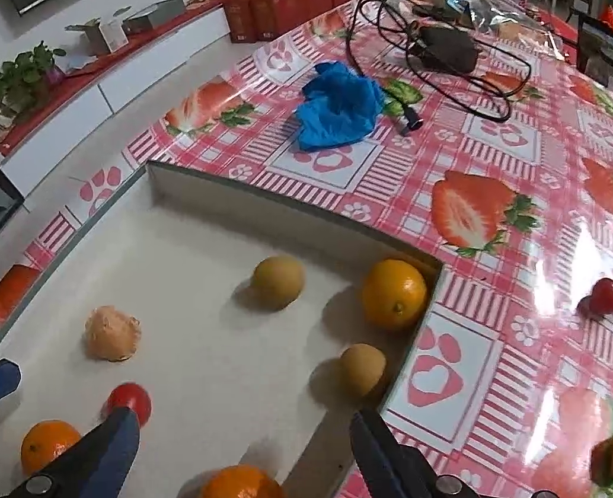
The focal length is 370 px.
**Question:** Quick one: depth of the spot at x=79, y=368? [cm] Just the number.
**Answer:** 18

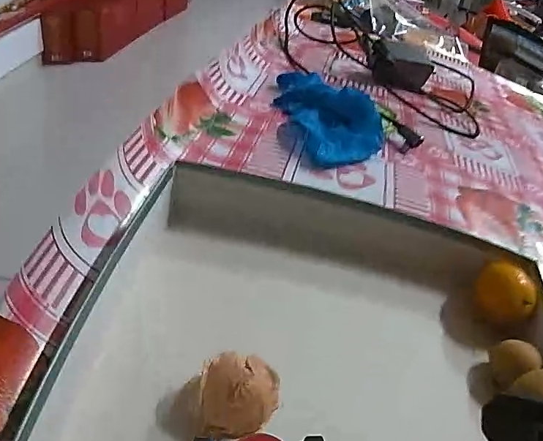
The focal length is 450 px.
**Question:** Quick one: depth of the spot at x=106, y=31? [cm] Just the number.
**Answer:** 187

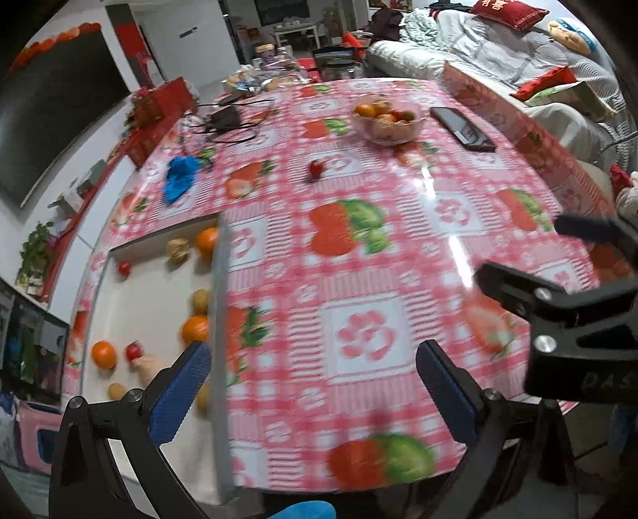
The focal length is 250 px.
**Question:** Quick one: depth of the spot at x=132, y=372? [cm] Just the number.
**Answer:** 20

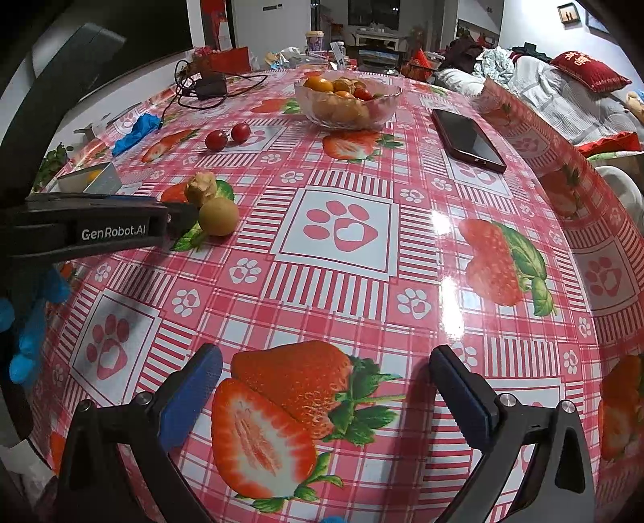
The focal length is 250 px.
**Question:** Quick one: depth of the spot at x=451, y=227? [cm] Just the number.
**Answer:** 16

